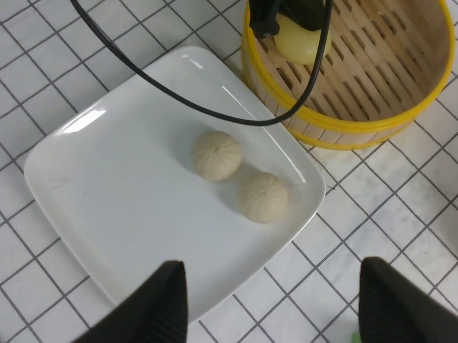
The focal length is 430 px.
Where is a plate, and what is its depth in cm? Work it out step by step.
Position in the image: (138, 215)
Endpoints: (106, 94), (247, 278)
Span in pixels = √((247 - 106)² + (278 - 94)²) = 232 px
True span ≈ 24.2 cm
Distance from the camera = focal length × true span / span in pixels = 430 × 24.2 / 232 = 44.9 cm
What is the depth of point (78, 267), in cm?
43.1
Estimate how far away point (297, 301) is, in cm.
43.5
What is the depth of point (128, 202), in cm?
44.5
